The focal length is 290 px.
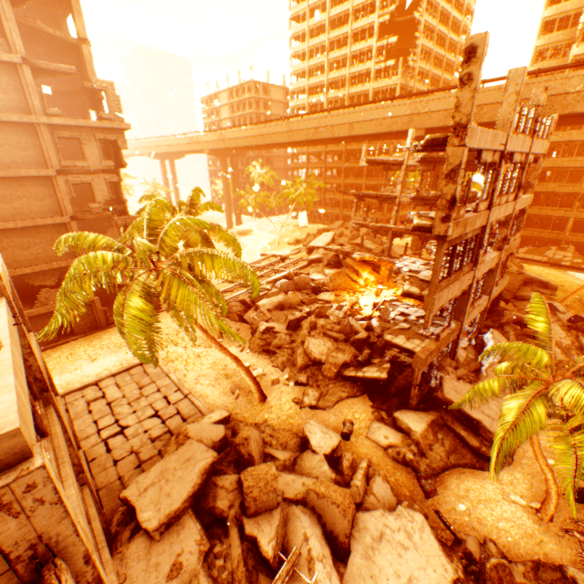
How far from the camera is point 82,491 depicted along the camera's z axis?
815 cm

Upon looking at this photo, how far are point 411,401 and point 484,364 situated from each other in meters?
6.71

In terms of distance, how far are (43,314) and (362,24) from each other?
59.9 meters

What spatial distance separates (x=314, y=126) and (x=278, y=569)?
46224 millimetres

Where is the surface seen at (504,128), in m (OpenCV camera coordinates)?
(9.14, -7.06, 12.59)

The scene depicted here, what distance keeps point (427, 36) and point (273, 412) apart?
225 ft

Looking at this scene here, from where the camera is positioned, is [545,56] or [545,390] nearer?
[545,390]

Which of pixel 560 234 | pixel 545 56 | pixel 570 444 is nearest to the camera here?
pixel 570 444

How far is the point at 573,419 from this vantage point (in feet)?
24.3

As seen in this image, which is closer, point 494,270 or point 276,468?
point 276,468

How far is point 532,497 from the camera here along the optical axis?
11.7 metres

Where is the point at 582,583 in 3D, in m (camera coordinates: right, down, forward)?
(8.46, 8.49, 8.50)

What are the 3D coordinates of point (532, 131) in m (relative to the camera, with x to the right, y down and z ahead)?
(13.01, -8.67, 15.80)

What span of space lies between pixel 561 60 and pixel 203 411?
5875 centimetres

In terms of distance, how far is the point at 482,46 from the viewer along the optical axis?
8625 mm

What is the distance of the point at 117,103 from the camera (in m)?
21.3

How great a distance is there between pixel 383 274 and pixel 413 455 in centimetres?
1979

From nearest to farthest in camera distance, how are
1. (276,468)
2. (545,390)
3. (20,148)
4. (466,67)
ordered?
(545,390), (466,67), (276,468), (20,148)

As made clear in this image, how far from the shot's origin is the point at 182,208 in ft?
64.8

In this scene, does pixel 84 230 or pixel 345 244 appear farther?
pixel 345 244

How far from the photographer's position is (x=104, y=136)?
21.3 meters

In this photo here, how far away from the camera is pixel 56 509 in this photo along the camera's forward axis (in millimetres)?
3369

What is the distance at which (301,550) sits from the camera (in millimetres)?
8453
